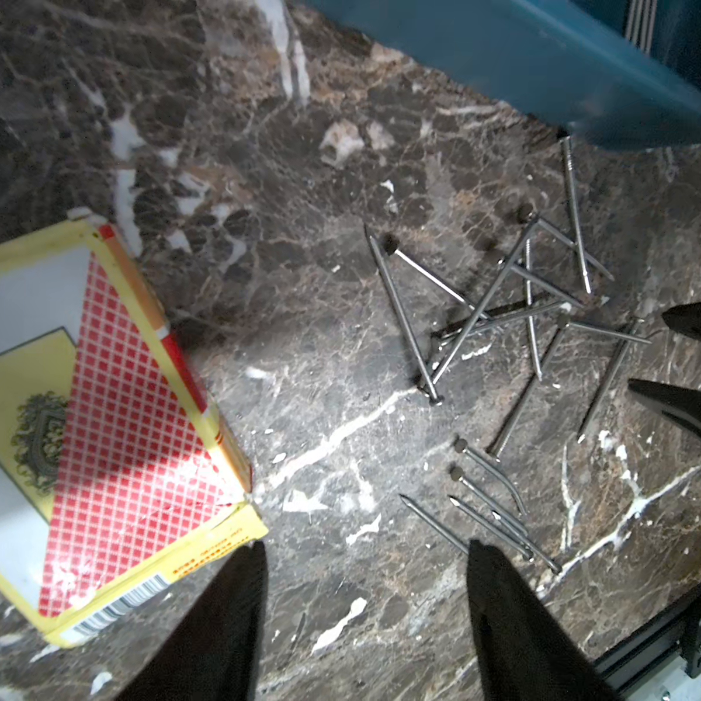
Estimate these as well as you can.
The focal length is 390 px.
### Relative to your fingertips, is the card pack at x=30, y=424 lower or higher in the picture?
Higher.

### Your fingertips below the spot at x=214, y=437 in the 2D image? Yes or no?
Yes.

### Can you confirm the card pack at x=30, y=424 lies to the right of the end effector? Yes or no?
No

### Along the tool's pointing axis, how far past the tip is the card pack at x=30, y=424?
Roughly 1.9 centimetres.

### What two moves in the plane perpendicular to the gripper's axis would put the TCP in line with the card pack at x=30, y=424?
8.8 centimetres to the left and 2.4 centimetres up.

